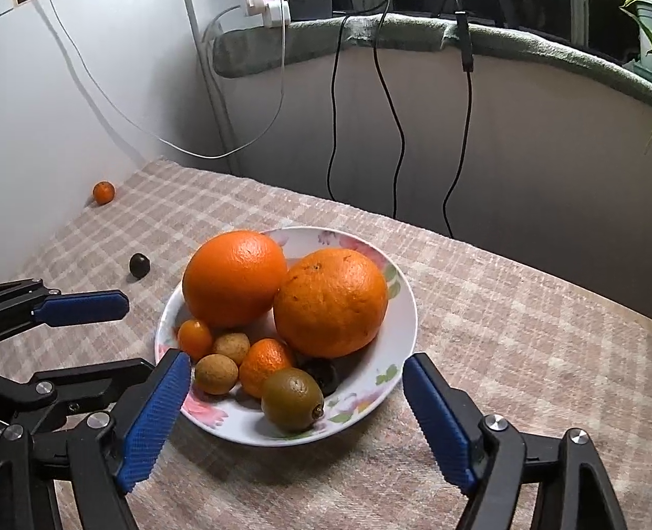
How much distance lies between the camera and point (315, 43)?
369mm

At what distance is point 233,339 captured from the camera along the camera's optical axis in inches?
7.90

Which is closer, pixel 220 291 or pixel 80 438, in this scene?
pixel 80 438

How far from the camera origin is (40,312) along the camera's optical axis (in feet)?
0.41

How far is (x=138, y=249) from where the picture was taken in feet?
1.09

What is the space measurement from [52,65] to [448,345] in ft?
2.03

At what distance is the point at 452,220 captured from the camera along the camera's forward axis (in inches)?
16.64

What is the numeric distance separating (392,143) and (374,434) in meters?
0.36

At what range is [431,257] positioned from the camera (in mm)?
281

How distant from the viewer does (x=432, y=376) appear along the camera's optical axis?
0.326ft

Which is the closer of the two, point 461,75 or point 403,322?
point 403,322

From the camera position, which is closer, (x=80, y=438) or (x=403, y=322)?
(x=80, y=438)

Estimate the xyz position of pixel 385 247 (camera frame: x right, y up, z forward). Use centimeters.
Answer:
(5.5, 1.6, 29.5)

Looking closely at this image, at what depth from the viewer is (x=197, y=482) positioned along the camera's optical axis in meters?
0.15

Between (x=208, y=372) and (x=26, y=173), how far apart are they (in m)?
0.46

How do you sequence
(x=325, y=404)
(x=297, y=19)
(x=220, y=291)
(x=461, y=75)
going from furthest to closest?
(x=297, y=19), (x=461, y=75), (x=220, y=291), (x=325, y=404)

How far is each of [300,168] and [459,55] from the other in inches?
13.10

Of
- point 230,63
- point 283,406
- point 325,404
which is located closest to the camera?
point 283,406

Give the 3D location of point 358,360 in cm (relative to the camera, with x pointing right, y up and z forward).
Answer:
(2.1, -6.0, 19.8)

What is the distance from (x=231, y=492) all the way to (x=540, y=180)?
1.365 feet

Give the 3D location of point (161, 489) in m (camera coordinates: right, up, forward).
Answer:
(-0.099, -0.142, 0.147)

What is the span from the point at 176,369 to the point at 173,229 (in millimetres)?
295

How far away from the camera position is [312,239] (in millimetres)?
266
